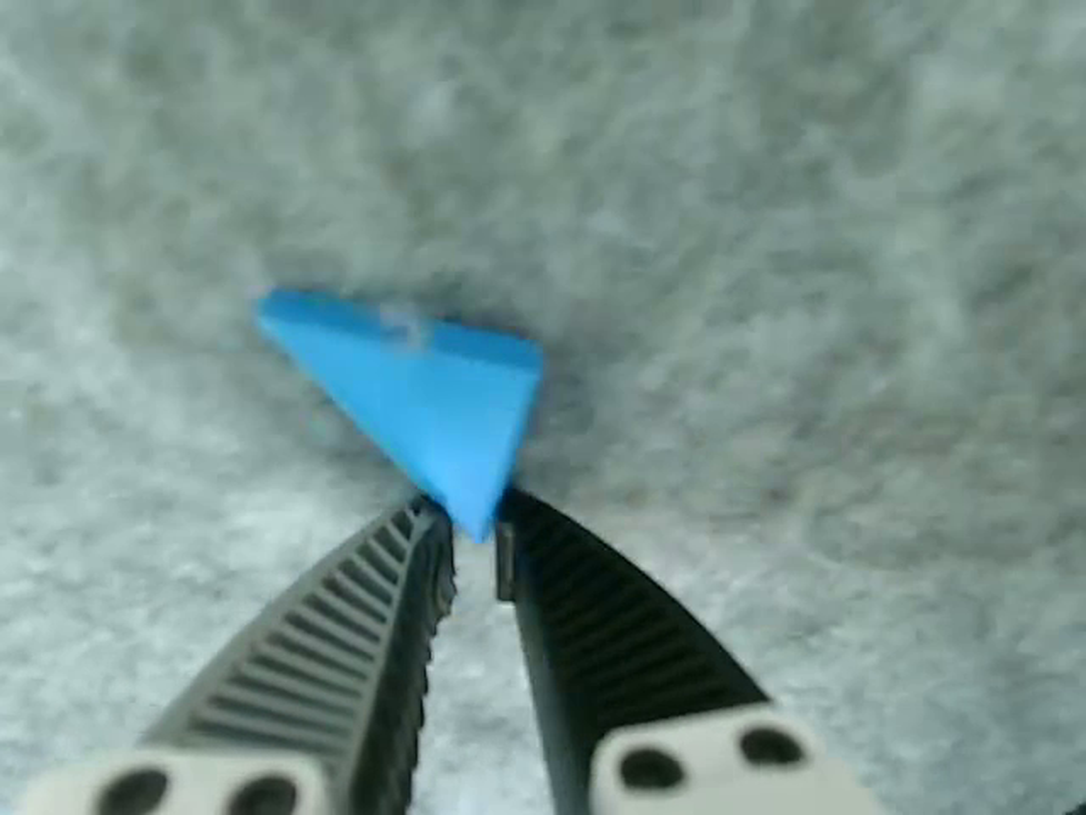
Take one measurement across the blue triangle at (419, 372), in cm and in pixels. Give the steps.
Real size ≈ 1.9 cm
Edges: (362, 431), (466, 326)
Size in pixels = √((466 - 362)² + (431 - 326)²) = 148 px
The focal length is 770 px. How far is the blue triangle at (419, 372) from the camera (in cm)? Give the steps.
Depth = focal length × real size / size in pixels = 770 × 1.9 / 148 = 9.9 cm
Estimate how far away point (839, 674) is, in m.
0.145
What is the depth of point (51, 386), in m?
0.091
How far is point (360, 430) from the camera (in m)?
0.101
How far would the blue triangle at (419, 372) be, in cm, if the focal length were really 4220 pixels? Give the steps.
Depth = focal length × real size / size in pixels = 4220 × 1.9 / 148 = 54.2 cm
